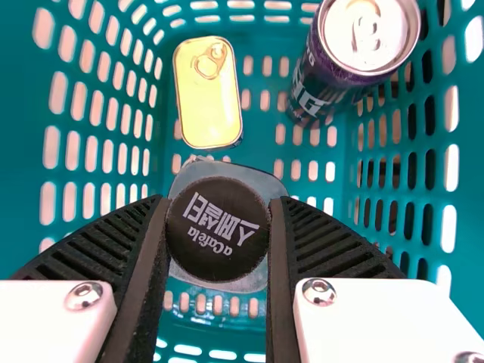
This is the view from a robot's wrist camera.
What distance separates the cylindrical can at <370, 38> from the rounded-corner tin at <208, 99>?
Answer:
approximately 0.146 metres
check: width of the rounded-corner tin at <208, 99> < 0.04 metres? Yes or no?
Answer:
no
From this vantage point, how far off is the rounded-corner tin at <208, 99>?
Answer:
approximately 0.265 metres
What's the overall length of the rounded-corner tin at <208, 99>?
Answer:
approximately 0.102 metres
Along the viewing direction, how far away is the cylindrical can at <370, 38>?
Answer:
approximately 0.159 metres
